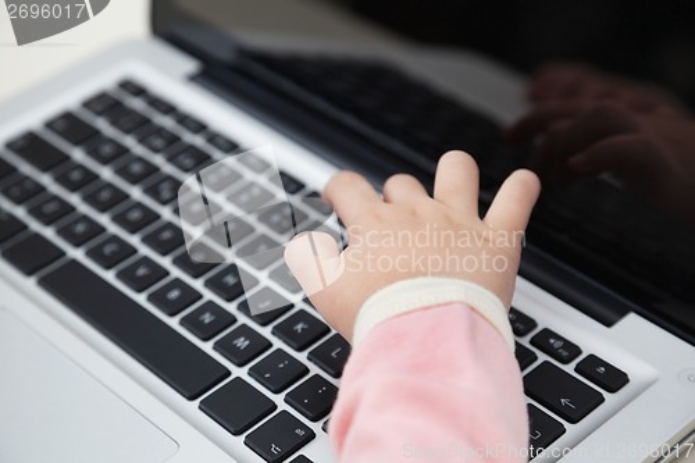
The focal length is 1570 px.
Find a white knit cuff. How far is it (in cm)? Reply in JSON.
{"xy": [430, 298], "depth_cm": 58.0}
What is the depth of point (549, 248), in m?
0.68
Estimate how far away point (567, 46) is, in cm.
64.9
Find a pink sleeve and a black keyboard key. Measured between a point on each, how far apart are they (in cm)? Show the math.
Pink sleeve: pixel (431, 392), depth ≈ 55.3 cm
Black keyboard key: pixel (135, 330), depth ≈ 66.4 cm
Difference across the image ≈ 12.1 cm
Depth difference = 66.4 − 55.3 = 11.1 cm
Straight-line distance = √(difference across the image² + depth difference²) = √(12.1² + 11.1²) = 16.4 cm
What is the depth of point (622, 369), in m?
0.63
